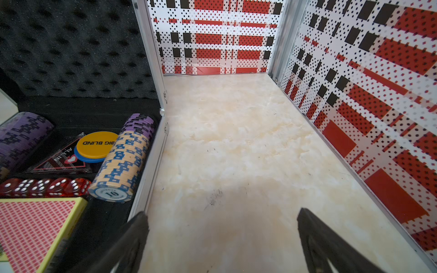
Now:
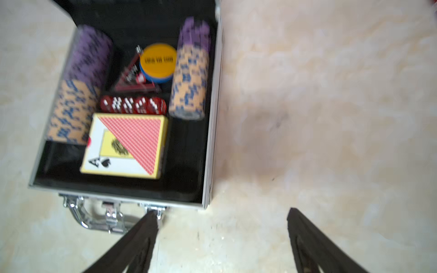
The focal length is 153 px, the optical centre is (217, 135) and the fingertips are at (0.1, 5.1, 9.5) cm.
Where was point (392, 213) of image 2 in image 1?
out of view
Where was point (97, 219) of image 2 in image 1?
out of view
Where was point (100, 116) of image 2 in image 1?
out of view
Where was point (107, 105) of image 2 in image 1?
[8, 188]
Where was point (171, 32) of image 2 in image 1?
[118, 123]
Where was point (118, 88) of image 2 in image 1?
[37, 169]
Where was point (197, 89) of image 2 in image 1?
[128, 166]
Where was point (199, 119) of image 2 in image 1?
[127, 199]
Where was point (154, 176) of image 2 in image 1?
out of view
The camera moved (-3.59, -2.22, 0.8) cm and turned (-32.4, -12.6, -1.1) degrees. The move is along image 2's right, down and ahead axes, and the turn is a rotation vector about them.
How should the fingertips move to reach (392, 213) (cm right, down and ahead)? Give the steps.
Match in image 1: out of view, so can't triangulate
Depth by eye ≈ 15.2 cm
Right of the camera ≈ 17.4 cm
Down from the camera ≈ 7.2 cm
Offset = (right, down, depth) − fingertips = (17.4, 7.2, 15.2) − (0.1, 5.1, 9.5) = (17.3, 2.1, 5.7) cm
Between the fingers? no
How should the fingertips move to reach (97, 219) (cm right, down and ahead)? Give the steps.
Match in image 1: out of view, so can't triangulate
Depth by eye ≈ 18.3 cm
Right of the camera ≈ -14.4 cm
Down from the camera ≈ 9.4 cm
Offset = (right, down, depth) − fingertips = (-14.4, 9.4, 18.3) − (0.1, 5.1, 9.5) = (-14.5, 4.3, 8.8) cm
Between the fingers? no
